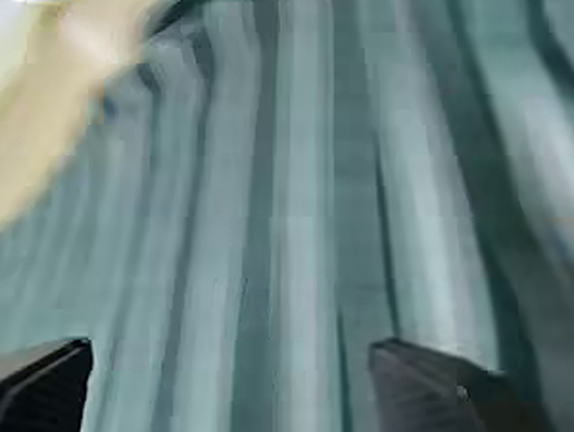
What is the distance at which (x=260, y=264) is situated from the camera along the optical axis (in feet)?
0.670

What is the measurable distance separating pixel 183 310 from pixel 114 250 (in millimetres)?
83

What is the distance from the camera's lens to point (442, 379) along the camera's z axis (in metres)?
0.075

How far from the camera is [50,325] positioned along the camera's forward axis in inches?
11.74

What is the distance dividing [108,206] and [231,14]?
12.0 centimetres

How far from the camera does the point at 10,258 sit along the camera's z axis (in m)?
0.397

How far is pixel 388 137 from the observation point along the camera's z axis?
0.184 metres

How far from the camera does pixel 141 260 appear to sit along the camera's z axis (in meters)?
0.264

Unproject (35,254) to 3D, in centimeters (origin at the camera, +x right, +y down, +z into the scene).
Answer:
(-16.4, 2.5, 36.4)

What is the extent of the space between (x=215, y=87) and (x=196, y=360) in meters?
0.149

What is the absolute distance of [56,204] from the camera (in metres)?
0.376

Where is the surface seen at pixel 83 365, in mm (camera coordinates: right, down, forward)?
(-33, 24, 89)

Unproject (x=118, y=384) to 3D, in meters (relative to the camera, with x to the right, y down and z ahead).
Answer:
(-0.069, 0.069, 0.227)

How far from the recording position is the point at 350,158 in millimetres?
195

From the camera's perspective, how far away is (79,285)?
29.7 centimetres
